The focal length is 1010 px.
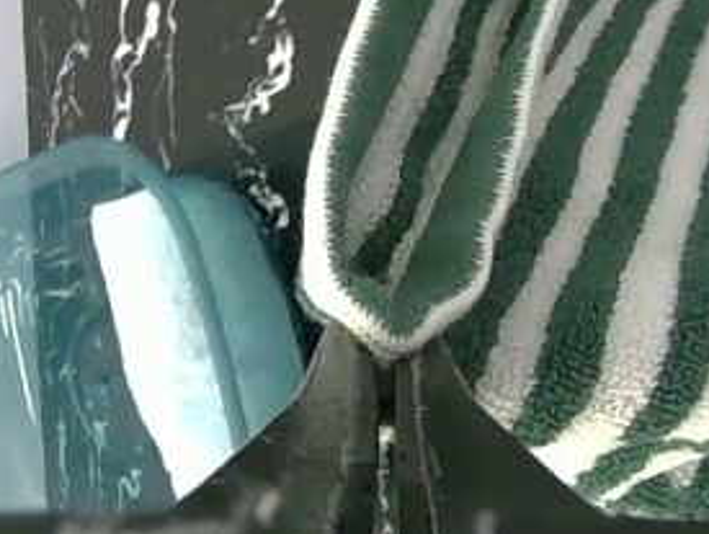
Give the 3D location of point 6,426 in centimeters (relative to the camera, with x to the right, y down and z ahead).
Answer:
(-23.9, 10.9, 71.0)

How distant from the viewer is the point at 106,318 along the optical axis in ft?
2.08

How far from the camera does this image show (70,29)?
60.9 centimetres

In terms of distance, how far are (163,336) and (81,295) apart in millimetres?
193

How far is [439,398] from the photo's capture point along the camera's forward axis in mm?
109

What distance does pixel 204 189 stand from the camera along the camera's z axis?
470 millimetres

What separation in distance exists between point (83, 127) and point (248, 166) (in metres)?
0.15

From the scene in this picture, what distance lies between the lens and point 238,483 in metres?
0.09

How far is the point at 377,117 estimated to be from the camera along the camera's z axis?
152 millimetres

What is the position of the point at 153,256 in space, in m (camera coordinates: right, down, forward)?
(-0.092, -0.005, 0.467)

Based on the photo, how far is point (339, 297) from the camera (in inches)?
5.26

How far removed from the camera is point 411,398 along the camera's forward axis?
4.32 inches

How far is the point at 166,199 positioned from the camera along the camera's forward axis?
440 mm

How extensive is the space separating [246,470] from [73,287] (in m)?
0.59

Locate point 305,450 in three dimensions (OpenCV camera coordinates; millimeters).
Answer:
(-4, 17, 95)
